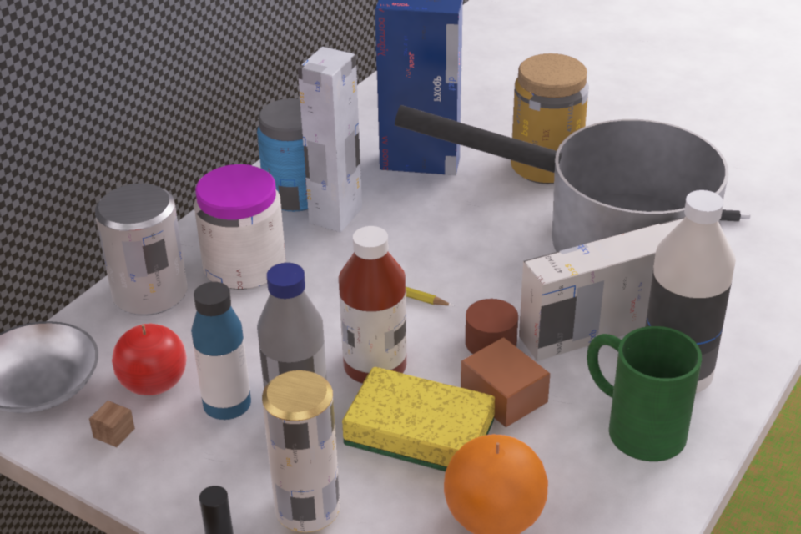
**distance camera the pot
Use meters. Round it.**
1.33

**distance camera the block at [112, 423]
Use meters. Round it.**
1.06

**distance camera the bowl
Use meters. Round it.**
1.15

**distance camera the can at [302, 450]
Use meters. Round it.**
0.93

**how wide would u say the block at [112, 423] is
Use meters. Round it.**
0.04

